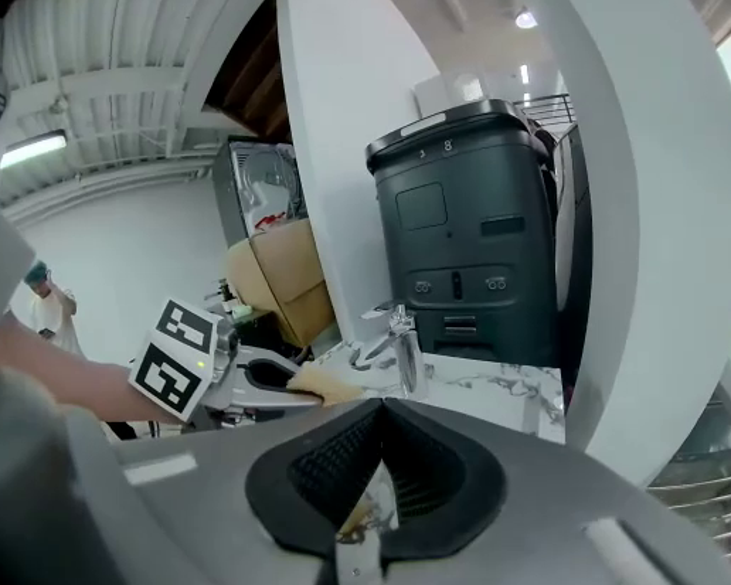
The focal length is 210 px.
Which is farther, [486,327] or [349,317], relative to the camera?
[349,317]

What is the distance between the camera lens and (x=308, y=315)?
0.849 m

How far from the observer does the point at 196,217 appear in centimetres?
257.5

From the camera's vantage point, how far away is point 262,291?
784mm

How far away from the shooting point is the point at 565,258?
0.668 meters

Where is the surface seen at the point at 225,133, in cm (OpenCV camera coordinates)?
(-169.3, -187.4, 199.8)

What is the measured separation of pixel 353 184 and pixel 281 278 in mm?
476

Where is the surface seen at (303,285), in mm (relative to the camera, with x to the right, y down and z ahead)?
(-236, -28, 811)

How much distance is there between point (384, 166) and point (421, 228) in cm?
24.4

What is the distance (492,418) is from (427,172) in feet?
2.010

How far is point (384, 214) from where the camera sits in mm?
713

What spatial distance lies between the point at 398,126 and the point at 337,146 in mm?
629

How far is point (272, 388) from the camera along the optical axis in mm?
209

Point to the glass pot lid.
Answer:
(350, 548)

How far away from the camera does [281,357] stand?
260mm

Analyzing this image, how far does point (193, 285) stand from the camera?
2.578 metres

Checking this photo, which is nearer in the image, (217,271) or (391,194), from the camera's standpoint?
(391,194)

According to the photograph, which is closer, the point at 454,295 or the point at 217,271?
the point at 454,295
